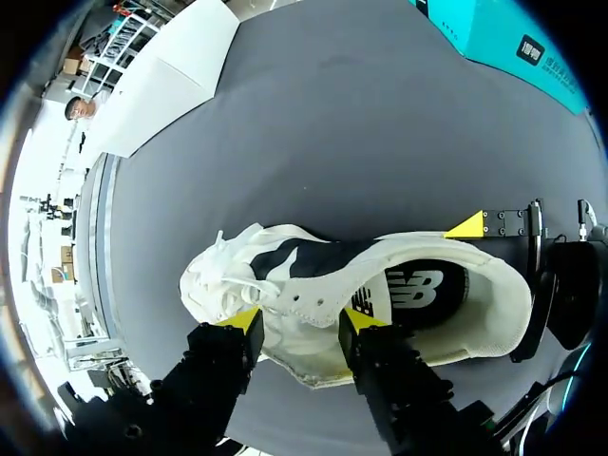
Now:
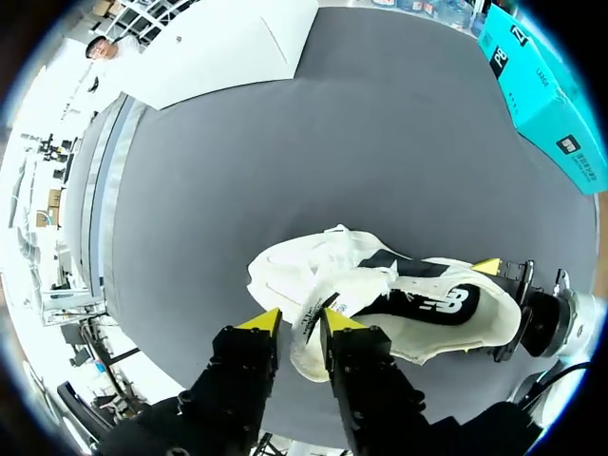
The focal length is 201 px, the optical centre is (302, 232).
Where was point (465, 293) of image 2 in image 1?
[438, 274]
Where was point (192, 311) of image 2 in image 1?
[172, 333]
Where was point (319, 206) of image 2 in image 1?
[242, 209]
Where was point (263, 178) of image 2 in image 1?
[197, 196]
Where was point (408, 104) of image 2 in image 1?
[319, 74]
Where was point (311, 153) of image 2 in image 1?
[230, 159]
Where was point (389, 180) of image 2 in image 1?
[306, 159]
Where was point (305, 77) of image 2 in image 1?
[226, 89]
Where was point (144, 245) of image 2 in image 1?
[133, 279]
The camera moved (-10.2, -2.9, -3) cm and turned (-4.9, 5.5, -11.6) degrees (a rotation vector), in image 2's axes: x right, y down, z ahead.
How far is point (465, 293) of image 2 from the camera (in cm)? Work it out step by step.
In image 1: (438, 274)
Lens distortion: too large to triangulate
Depth ~ 16.1 cm
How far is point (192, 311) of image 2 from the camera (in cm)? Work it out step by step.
In image 1: (172, 333)
Lens distortion: too large to triangulate
Depth ~ 29.5 cm
